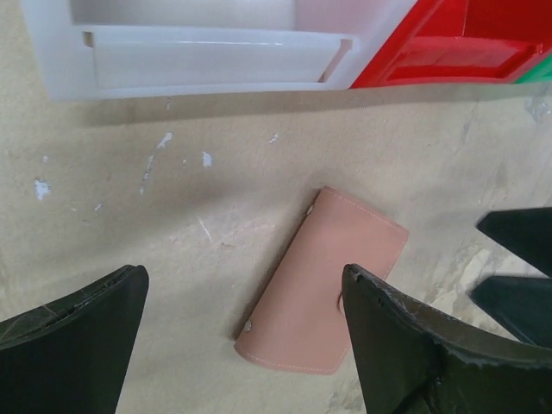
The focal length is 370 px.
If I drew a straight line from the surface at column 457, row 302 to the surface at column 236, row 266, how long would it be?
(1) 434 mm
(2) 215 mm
2
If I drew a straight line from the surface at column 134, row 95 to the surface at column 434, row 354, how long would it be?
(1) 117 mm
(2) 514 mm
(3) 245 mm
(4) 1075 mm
1
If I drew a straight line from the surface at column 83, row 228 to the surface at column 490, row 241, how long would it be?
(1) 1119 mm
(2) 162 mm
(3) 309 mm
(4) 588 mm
3
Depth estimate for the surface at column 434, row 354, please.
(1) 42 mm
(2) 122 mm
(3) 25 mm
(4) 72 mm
4
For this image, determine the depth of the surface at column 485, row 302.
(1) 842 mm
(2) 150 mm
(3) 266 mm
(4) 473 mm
2
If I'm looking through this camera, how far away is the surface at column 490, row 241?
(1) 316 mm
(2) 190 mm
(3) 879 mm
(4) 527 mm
1
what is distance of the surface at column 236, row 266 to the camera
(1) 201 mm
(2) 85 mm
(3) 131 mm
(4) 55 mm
1
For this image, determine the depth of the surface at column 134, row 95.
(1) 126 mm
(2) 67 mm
1
